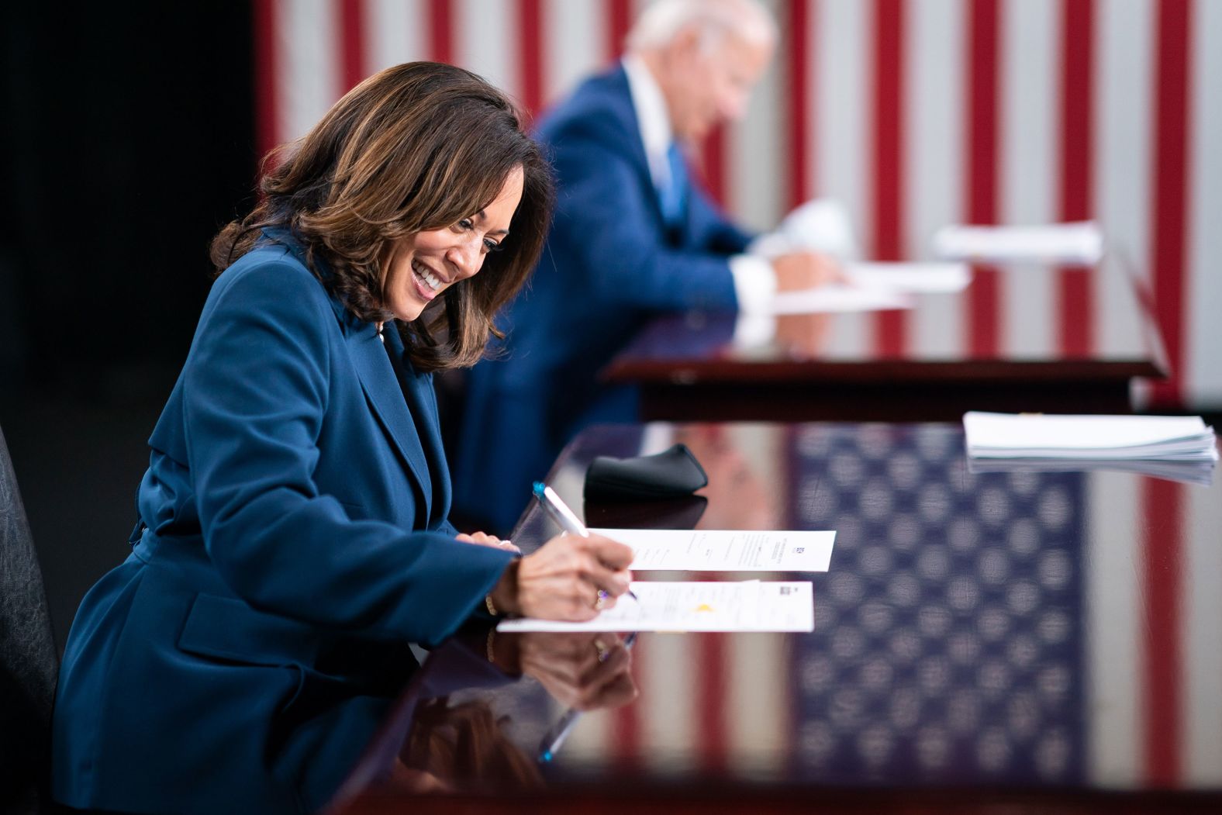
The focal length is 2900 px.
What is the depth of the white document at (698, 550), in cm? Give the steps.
Opposite edges: (589, 532), (835, 535)
True size ≈ 24.9 cm
Size in the image = √((835 − 589)² + (535 − 532)²) = 246 px
Depth = focal length × true size ÷ size in the image = 2900 × 24.9 ÷ 246 = 293.5 cm
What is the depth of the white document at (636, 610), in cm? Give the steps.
Opposite edges: (497, 624), (814, 624)
True size ≈ 27.7 cm
Size in the image = 814 − 497 = 317 px
Depth = focal length × true size ÷ size in the image = 2900 × 27.7 ÷ 317 = 253.4 cm
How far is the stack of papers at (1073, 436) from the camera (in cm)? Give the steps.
Opposite edges: (964, 434), (1213, 437)
True size ≈ 32.5 cm
Size in the image = √((1213 − 964)² + (437 − 434)²) = 249 px
Depth = focal length × true size ÷ size in the image = 2900 × 32.5 ÷ 249 = 378.5 cm
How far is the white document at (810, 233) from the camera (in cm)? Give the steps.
Opposite edges: (748, 249), (857, 252)
True size ≈ 30.9 cm
Size in the image = √((857 − 748)² + (252 − 249)²) = 109 px
Depth = focal length × true size ÷ size in the image = 2900 × 30.9 ÷ 109 = 822.1 cm
